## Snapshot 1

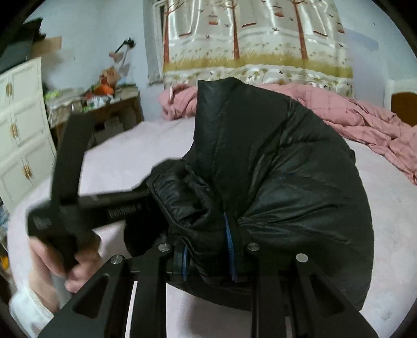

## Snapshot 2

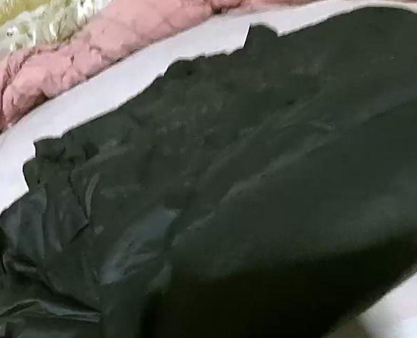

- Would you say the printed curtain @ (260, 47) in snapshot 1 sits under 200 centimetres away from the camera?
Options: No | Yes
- Yes
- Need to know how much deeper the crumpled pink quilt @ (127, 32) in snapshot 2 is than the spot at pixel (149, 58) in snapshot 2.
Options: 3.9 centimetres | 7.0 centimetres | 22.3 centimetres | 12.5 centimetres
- 12.5 centimetres
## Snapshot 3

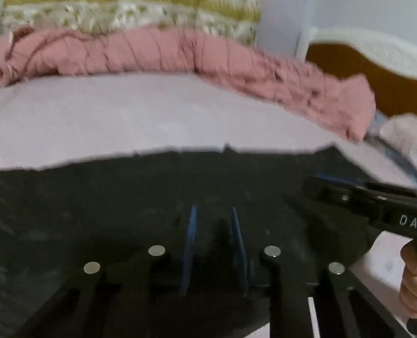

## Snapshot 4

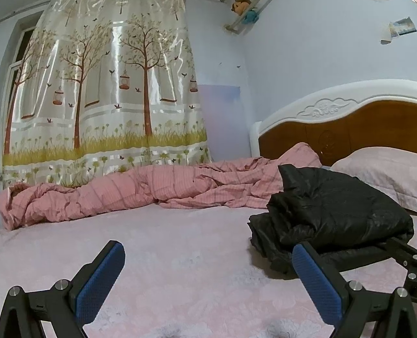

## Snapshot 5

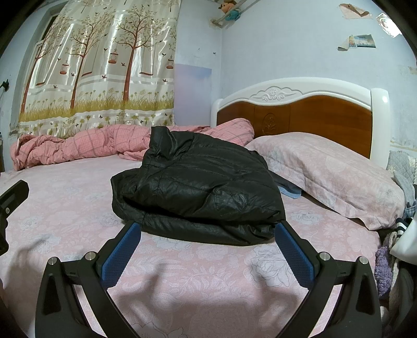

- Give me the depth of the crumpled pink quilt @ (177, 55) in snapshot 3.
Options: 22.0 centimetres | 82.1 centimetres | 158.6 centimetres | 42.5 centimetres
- 82.1 centimetres
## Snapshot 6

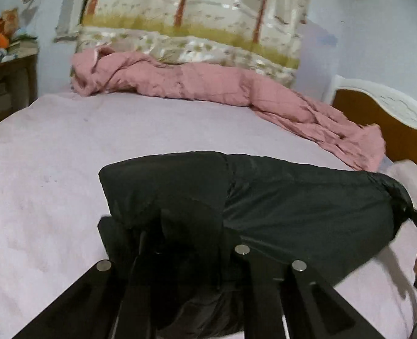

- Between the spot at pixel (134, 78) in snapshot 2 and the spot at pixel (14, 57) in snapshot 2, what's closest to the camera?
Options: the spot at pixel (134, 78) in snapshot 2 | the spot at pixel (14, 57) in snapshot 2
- the spot at pixel (134, 78) in snapshot 2
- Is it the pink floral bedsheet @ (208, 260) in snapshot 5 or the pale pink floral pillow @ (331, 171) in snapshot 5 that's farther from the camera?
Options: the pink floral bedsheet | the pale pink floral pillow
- the pale pink floral pillow
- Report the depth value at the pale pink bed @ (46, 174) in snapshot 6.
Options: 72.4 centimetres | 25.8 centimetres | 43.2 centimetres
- 25.8 centimetres
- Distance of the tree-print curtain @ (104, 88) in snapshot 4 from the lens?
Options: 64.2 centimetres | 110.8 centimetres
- 110.8 centimetres
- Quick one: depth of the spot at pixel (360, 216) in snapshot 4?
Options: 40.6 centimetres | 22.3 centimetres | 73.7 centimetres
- 22.3 centimetres
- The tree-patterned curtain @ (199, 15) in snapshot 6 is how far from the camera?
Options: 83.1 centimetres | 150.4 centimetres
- 83.1 centimetres
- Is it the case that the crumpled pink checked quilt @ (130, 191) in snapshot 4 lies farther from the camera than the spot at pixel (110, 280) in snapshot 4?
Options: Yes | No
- Yes
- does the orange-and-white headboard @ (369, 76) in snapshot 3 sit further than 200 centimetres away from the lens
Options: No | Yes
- No
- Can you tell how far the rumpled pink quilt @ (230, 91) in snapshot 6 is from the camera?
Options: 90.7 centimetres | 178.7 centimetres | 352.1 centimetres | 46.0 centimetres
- 90.7 centimetres
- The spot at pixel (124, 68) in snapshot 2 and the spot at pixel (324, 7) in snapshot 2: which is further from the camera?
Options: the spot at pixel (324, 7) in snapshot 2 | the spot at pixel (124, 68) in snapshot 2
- the spot at pixel (124, 68) in snapshot 2
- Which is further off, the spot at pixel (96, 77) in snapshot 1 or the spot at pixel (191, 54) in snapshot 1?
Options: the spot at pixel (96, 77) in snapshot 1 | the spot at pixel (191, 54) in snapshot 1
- the spot at pixel (96, 77) in snapshot 1
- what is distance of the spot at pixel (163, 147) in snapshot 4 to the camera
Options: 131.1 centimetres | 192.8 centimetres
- 131.1 centimetres
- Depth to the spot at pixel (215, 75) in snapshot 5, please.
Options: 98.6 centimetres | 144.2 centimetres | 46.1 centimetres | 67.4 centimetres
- 144.2 centimetres
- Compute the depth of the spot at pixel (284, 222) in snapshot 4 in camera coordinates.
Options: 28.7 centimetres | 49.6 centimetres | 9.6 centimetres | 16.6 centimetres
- 28.7 centimetres
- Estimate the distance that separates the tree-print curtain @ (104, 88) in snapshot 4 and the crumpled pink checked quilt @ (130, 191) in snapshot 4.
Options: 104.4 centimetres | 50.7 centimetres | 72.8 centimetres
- 72.8 centimetres
